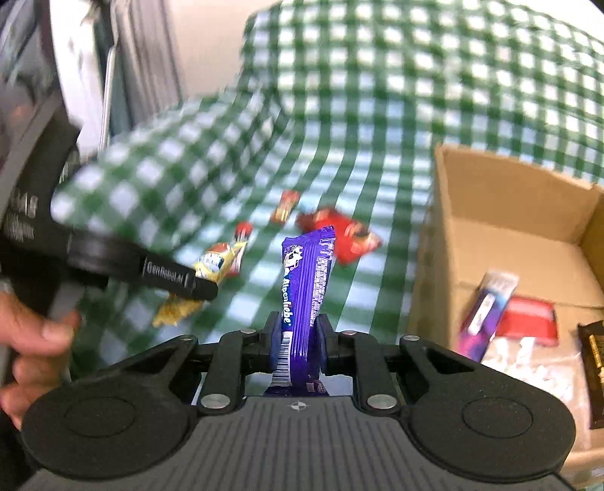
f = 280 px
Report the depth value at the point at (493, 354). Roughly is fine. Around 19 centimetres.
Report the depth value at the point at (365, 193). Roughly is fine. Around 47 centimetres.
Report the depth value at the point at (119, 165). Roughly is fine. Around 30 centimetres.
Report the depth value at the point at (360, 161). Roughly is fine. Around 56 centimetres.
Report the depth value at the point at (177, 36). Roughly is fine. Around 74 centimetres.
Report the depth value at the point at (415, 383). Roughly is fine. Around 7 centimetres.
